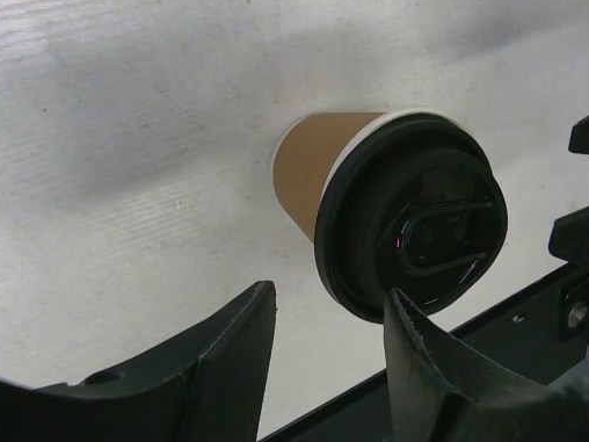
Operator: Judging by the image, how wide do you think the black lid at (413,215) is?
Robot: 8.8cm
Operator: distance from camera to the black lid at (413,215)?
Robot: 17.4cm
